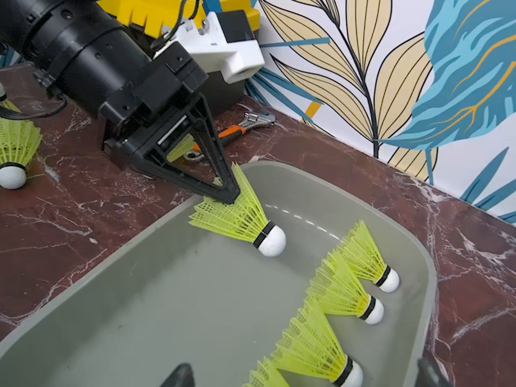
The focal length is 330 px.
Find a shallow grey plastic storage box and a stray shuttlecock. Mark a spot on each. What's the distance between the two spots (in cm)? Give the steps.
Shallow grey plastic storage box: at (188, 298), depth ≈ 33.7 cm
Stray shuttlecock: at (309, 353), depth ≈ 27.9 cm
Gap across the image ≈ 12.4 cm
Depth gap = 33.7 - 27.9 = 5.8 cm
Distance = √(gap across the image² + depth gap²) = √(12.4² + 5.8²) = 13.7 cm
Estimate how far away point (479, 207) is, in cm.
58.8
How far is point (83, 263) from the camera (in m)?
0.345
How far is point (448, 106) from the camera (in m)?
0.541
